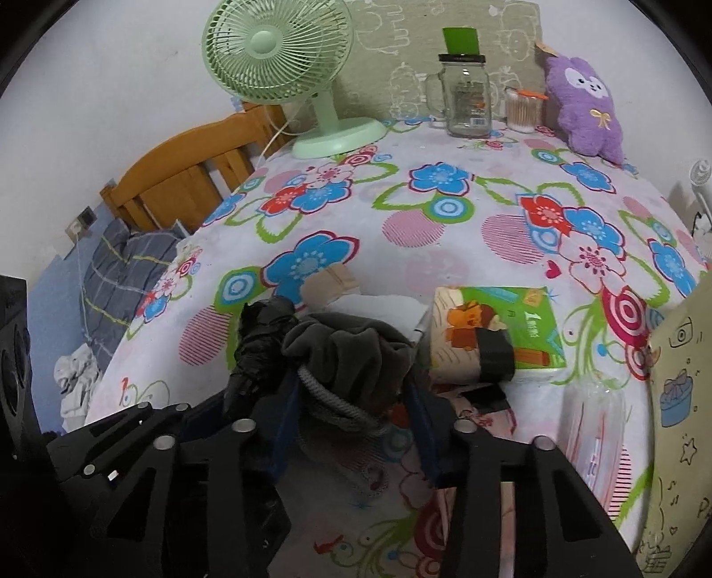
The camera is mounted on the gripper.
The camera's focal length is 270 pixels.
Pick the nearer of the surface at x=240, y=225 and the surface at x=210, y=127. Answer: surface at x=240, y=225
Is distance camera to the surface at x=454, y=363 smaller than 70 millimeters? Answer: No.
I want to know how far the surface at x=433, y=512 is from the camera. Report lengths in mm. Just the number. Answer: 98
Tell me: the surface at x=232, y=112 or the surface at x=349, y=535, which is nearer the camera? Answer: surface at x=349, y=535
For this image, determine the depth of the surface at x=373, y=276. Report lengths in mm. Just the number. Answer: 199
